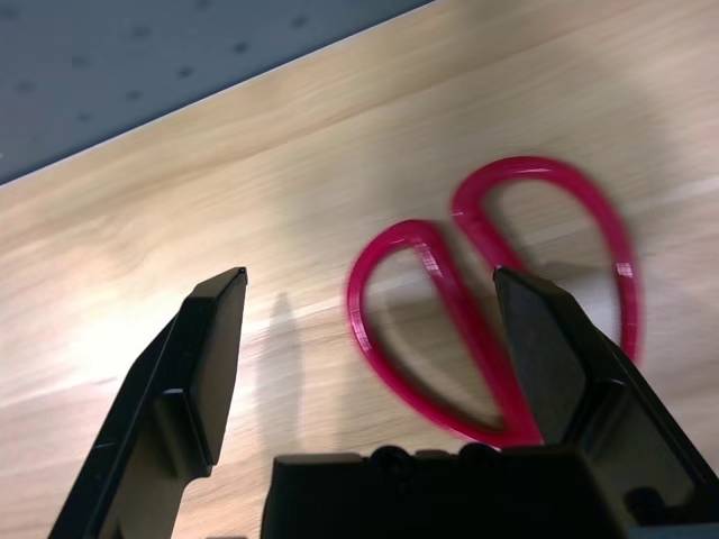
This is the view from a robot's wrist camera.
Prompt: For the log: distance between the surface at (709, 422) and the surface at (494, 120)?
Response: 4.3 inches.

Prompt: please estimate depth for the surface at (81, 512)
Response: 2.4 inches.

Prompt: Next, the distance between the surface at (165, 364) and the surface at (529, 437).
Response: 4.1 inches.

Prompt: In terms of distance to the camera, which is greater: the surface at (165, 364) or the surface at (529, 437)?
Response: The surface at (529, 437).

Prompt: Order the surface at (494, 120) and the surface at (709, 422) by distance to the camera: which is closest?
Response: The surface at (709, 422).

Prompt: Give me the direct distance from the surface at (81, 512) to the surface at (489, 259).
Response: 4.6 inches.

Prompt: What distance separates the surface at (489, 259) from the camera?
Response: 5.5 inches.

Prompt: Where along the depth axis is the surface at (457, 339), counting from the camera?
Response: 5.7 inches.

